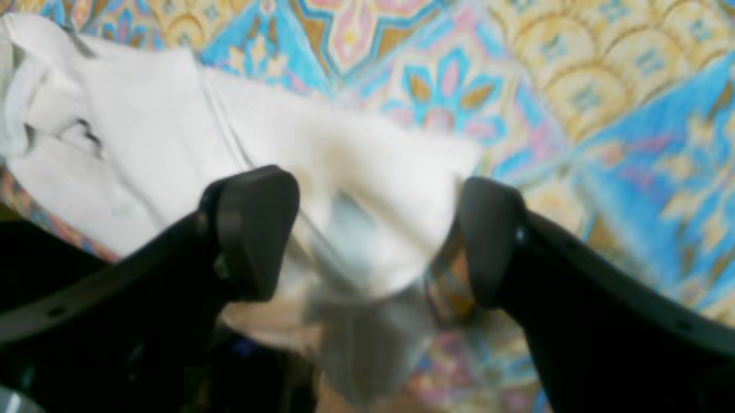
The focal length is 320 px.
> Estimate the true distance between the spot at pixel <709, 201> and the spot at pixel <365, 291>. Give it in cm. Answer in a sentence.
The vector from the spot at pixel <709, 201> to the spot at pixel <365, 291> has a length of 15.1 centimeters.
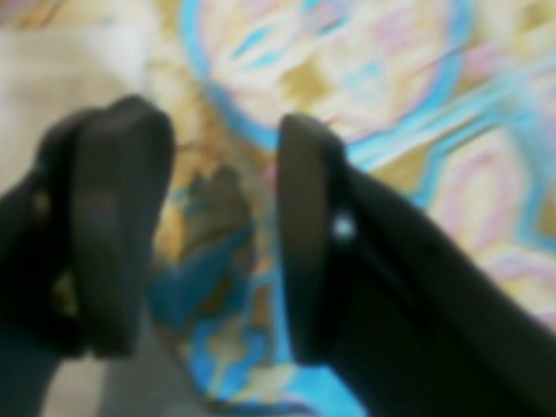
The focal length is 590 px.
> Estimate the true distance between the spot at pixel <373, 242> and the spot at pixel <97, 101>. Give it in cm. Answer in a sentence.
The vector from the spot at pixel <373, 242> to the spot at pixel <97, 101> has a length of 11.6 centimeters.
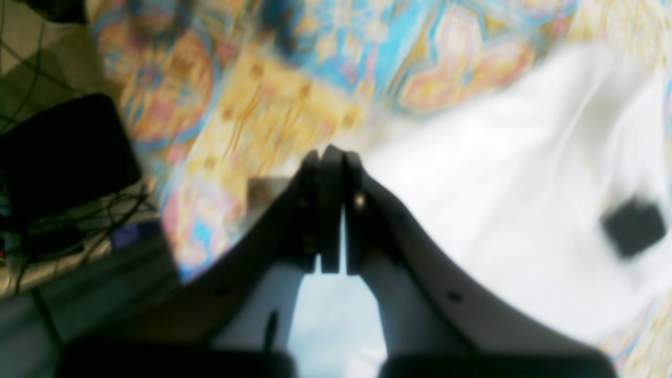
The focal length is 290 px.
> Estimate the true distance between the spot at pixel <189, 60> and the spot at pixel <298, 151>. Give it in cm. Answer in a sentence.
The vector from the spot at pixel <189, 60> to the spot at pixel <298, 151> has a length of 8.9 centimeters.
